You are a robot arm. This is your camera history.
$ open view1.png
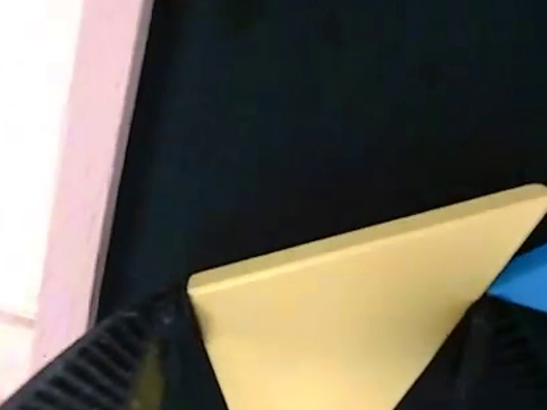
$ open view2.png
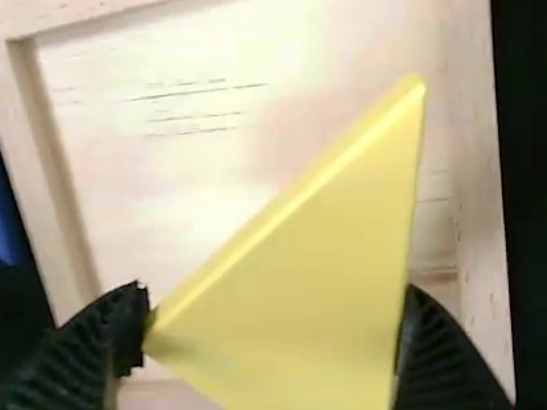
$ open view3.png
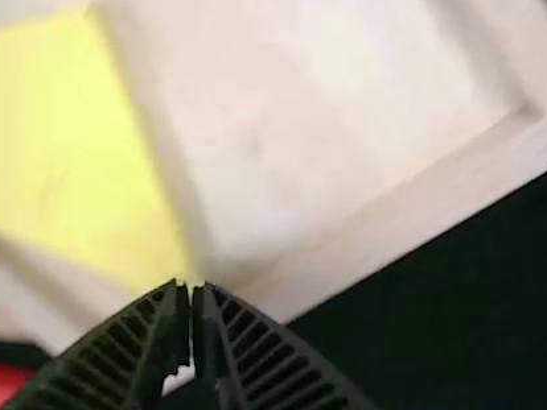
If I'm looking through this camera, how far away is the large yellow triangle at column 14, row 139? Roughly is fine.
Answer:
about 119 mm
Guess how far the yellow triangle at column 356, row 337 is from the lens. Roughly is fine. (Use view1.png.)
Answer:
about 118 mm
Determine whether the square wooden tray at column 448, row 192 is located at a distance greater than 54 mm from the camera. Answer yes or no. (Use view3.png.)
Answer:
yes
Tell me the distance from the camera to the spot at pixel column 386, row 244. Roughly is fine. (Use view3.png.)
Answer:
about 126 mm
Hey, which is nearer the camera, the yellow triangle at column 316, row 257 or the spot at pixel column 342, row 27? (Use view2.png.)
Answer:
the yellow triangle at column 316, row 257
